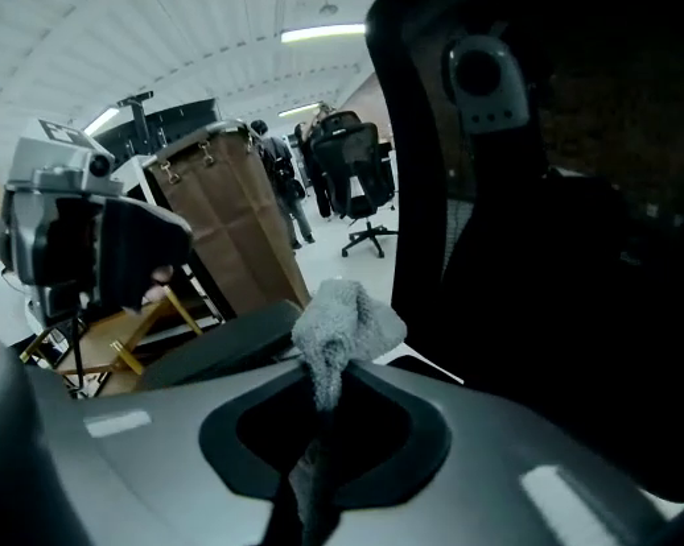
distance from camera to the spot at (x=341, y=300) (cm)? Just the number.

11.0

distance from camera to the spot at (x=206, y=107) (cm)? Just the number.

98.8

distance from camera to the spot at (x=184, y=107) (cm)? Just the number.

88.3

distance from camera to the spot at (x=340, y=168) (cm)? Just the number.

139.1

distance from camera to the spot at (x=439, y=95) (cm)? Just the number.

13.7

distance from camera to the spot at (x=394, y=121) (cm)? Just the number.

17.7

